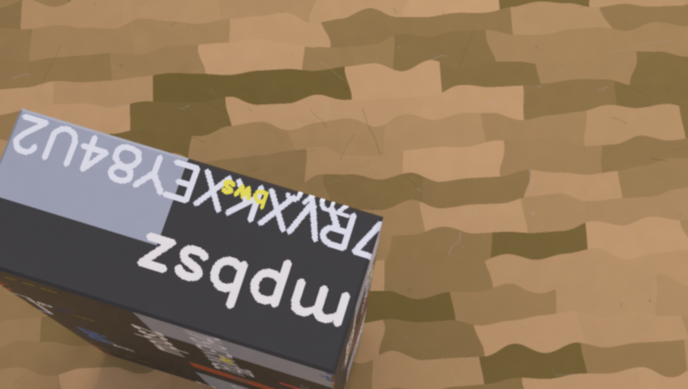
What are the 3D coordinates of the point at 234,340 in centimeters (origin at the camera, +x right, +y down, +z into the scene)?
(-2.4, 3.2, 24.7)

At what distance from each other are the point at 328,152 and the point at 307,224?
0.184 metres

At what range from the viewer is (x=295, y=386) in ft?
0.998

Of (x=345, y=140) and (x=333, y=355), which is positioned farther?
(x=345, y=140)

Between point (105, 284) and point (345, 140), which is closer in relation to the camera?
point (105, 284)

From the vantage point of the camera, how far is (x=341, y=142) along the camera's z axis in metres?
0.438

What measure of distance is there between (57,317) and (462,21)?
0.693ft

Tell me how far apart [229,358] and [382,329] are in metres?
0.142

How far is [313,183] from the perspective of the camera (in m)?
0.433

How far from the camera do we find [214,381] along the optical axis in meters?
0.378

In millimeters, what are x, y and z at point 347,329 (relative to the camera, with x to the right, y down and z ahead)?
(1, 30, 248)

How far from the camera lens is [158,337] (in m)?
0.288

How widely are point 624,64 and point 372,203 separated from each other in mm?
116

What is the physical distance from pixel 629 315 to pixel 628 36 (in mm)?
114

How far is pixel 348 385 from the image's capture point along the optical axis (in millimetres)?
413

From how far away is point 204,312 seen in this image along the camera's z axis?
248 millimetres

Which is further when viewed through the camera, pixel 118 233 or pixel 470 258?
pixel 470 258

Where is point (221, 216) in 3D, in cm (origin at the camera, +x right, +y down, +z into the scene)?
(-2.8, 0.5, 25.4)

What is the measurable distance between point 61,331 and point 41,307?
0.112m

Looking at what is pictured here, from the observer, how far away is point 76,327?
0.337 metres

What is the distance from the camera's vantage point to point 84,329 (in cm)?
33.6
